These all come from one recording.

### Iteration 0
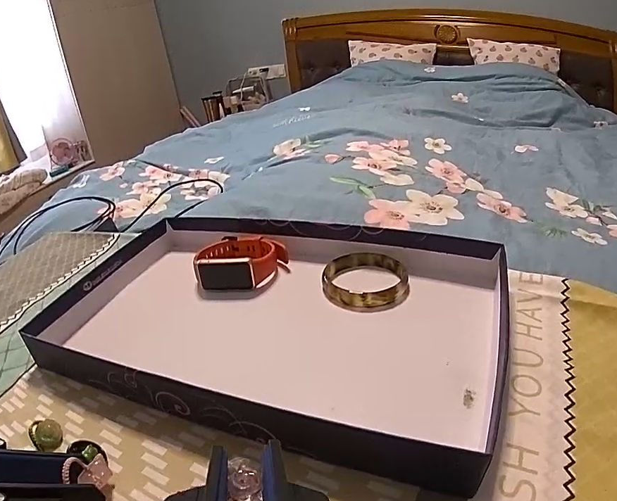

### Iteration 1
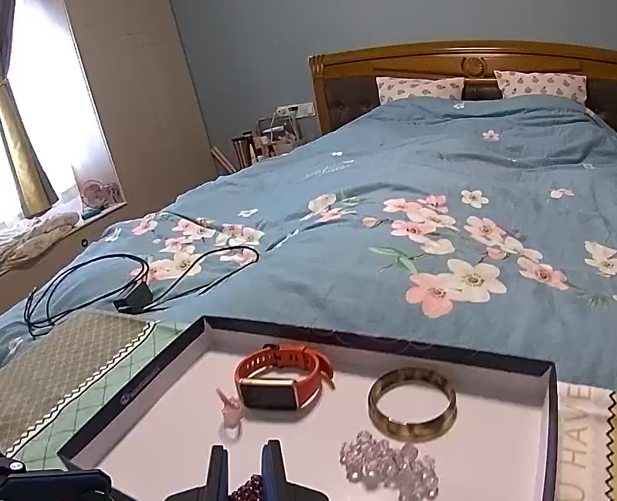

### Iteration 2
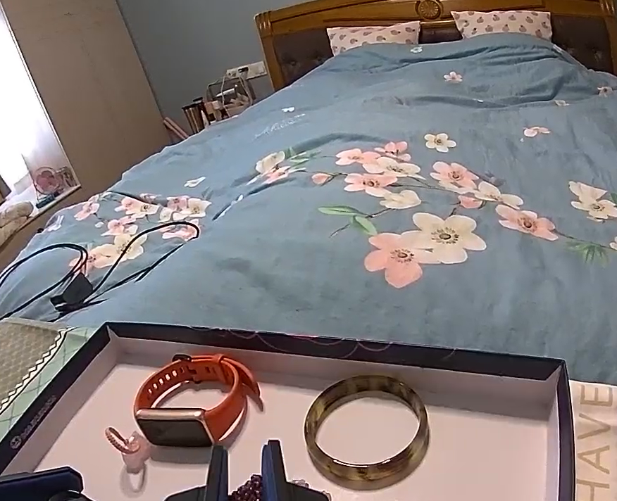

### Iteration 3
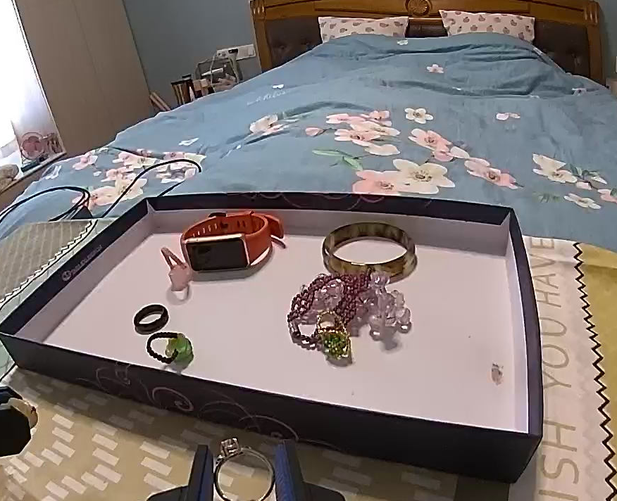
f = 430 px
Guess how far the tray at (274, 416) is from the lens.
166 millimeters
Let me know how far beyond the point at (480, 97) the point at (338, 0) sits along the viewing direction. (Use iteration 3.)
846 millimeters
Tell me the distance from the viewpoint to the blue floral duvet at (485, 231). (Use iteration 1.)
748 millimeters
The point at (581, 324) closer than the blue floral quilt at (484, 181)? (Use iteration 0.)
Yep
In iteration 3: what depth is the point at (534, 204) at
525 millimeters
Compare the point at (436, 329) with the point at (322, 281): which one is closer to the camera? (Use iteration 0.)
The point at (436, 329)
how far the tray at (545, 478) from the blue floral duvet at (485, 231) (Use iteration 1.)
610 millimeters
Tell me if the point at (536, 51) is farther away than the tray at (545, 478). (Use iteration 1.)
Yep
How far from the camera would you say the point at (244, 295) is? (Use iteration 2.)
471 millimeters
